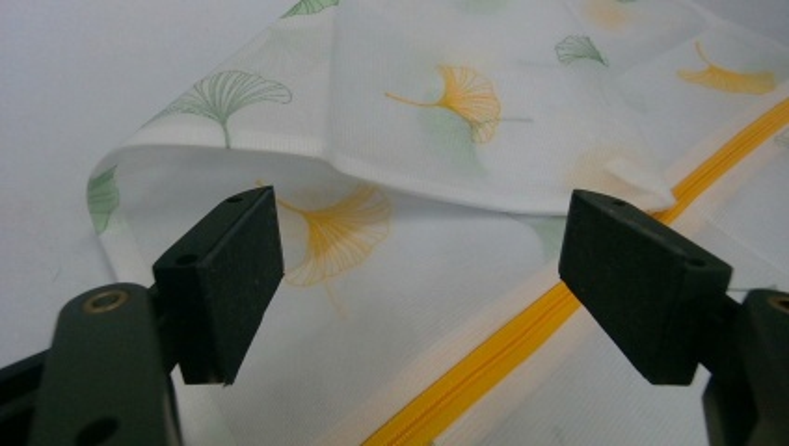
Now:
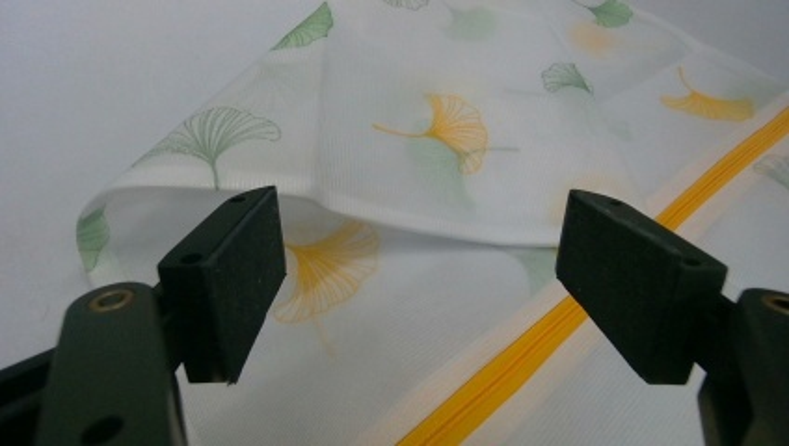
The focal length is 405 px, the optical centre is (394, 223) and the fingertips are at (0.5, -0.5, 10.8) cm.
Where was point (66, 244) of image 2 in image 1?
[76, 205]
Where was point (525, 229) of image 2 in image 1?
[539, 198]
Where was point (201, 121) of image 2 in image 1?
[212, 84]
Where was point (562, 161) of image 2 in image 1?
[577, 132]
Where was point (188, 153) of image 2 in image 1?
[199, 113]
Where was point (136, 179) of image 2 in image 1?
[147, 138]
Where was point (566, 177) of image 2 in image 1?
[581, 147]
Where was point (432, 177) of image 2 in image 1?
[444, 145]
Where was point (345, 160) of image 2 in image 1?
[355, 128]
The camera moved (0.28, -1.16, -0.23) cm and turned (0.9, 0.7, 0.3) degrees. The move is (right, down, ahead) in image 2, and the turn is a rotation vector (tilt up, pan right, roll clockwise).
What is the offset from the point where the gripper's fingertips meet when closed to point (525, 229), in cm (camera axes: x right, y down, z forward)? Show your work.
In image 1: (539, 198)
Lens distortion: small
With the camera's turn undone = (539, 198) rotated by (-0.9, -0.7, -0.3) degrees = (533, 204)
Disparity in y = 204 - 229 = -25 px
Pixels from centre = 204 - 223 = -19 px
Depth = (focal length * move down - pixels from centre * move ahead) / disparity = (405 * (-1.16) - (-19) * (-0.23)) / (-25) = (-469.8 - 4.37) / (-25) = -474.17 / (-25) = 19.0 cm
Right of the camera = (x - centre x) * depth / focal length = (525 - 394) * 19.0 / 405 = 6.1 cm
Down from the camera = (y - centre y) * depth / focal length = (229 - 223) * 19.0 / 405 = 0.3 cm
From the fingertips = (right, down, depth) - fingertips = (6.1, 0.3, 19.0) - (0.5, -0.5, 10.8) = (5.6, 0.8, 8.2) cm
Between the fingers? no
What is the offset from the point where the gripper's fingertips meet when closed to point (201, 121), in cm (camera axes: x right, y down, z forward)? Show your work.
In image 1: (212, 84)
Lens distortion: small
With the camera's turn undone = (212, 84) rotated by (-0.9, -0.7, -0.3) degrees = (206, 91)
Disparity in y = 91 - 121 = -30 px
Pixels from centre = 91 - 223 = -132 px
Depth = (focal length * move down - pixels from centre * move ahead) / disparity = (405 * (-1.16) - (-132) * (-0.23)) / (-30) = (-469.8 - 30.36) / (-30) = -500.16 / (-30) = 16.7 cm
Right of the camera = (x - centre x) * depth / focal length = (201 - 394) * 16.7 / 405 = -8.0 cm
Down from the camera = (y - centre y) * depth / focal length = (121 - 223) * 16.7 / 405 = -4.2 cm
From the fingertips = (right, down, depth) - fingertips = (-8.0, -4.2, 16.7) - (0.5, -0.5, 10.8) = (-8.5, -3.7, 5.9) cm
Between the fingers? no
